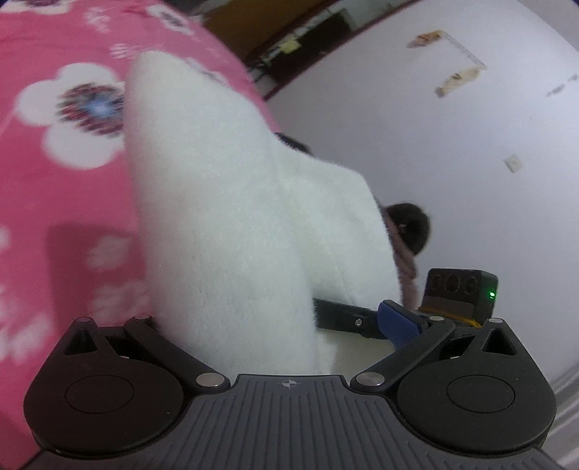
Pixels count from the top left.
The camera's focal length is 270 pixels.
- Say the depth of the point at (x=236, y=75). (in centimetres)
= 90.5
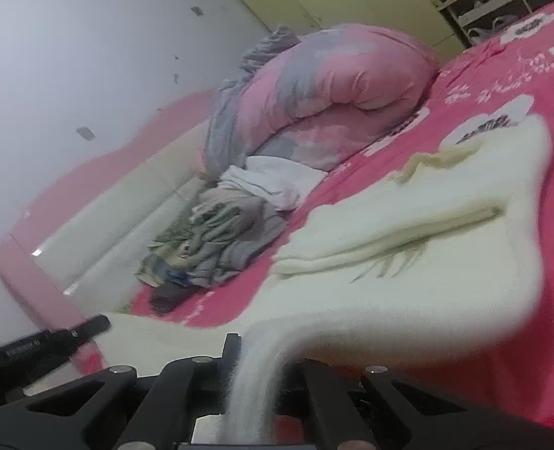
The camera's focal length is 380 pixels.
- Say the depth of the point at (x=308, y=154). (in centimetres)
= 104.3
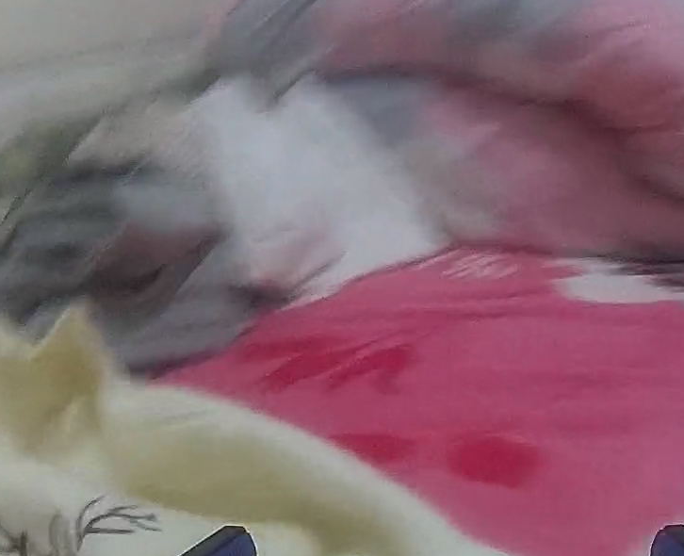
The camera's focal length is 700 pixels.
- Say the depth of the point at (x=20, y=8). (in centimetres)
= 99.6
